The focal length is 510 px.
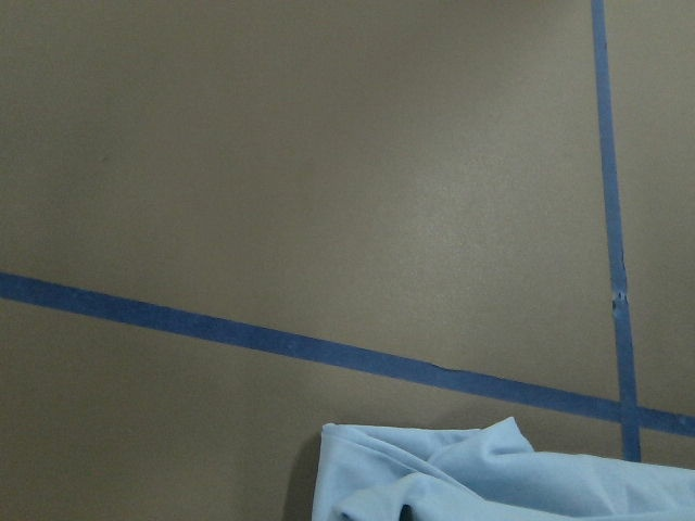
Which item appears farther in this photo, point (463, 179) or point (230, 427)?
point (463, 179)

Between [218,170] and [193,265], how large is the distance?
0.049m

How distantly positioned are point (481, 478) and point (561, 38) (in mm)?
281

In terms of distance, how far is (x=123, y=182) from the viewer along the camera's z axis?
8.88 inches

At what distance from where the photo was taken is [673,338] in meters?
0.266

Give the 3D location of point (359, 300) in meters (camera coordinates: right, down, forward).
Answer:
(0.005, 0.017, 0.232)

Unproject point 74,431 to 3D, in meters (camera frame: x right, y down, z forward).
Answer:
(-0.100, 0.062, 0.185)

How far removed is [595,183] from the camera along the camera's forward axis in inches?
11.49

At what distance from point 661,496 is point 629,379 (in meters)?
0.054

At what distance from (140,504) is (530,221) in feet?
0.731

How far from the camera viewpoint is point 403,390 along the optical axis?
22.1 centimetres

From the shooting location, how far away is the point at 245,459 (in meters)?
0.195

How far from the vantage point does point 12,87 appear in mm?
230

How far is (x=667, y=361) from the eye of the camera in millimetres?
259

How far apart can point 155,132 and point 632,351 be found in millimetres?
259

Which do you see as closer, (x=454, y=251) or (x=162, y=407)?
(x=162, y=407)

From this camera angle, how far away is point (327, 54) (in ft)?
0.919

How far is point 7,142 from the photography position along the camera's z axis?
220 millimetres

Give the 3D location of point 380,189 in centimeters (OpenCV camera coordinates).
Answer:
(1.7, -3.8, 25.6)

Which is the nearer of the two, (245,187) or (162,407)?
(162,407)

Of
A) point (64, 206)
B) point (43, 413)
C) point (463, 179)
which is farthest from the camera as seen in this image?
point (463, 179)

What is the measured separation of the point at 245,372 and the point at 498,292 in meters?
0.128

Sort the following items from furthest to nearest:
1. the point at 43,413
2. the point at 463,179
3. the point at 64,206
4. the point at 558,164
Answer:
the point at 558,164, the point at 463,179, the point at 64,206, the point at 43,413
